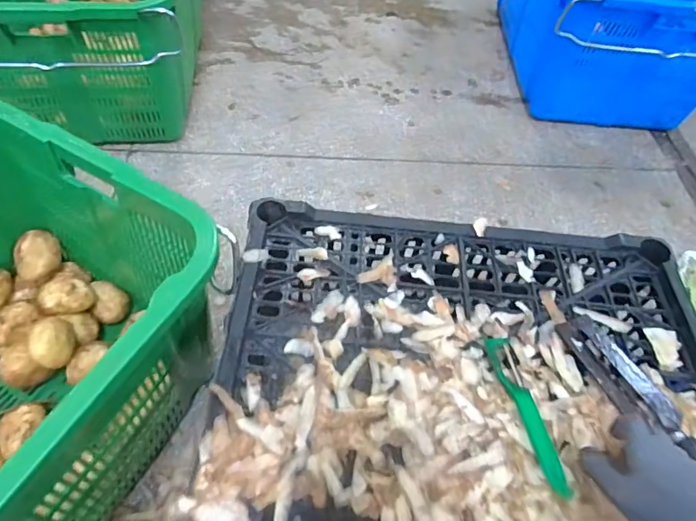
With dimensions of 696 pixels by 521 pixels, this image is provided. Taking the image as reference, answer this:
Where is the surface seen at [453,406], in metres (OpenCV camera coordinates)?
(0.104, 0.141, 0.516)

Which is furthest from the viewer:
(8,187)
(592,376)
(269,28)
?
(269,28)

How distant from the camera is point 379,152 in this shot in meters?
1.124

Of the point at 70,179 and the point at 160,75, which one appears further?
the point at 160,75

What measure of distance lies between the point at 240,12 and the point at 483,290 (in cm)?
121.9

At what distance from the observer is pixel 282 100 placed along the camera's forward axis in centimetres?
120.1

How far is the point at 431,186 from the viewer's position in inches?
42.37

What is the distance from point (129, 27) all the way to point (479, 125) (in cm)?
80.2

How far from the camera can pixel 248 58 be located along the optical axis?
4.217 feet

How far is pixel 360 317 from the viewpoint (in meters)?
0.586

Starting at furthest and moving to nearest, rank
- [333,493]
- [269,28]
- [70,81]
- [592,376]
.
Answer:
[269,28]
[70,81]
[592,376]
[333,493]

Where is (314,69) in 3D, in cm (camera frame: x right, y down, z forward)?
(-9.3, -52.3, 127.4)

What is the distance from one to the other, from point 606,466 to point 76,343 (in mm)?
716

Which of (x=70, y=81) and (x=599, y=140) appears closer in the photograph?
(x=70, y=81)

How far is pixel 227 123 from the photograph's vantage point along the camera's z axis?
114.6 centimetres

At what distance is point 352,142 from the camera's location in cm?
113.8

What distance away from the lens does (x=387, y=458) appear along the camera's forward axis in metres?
0.516

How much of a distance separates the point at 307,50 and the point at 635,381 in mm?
1128

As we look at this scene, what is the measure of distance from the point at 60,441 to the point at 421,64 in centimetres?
120.8

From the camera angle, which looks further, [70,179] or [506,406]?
[70,179]

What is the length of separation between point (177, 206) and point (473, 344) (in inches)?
14.62

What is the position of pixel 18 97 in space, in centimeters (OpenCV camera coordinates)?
(-72.0, -35.8, 101.0)

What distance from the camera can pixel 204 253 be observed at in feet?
1.740
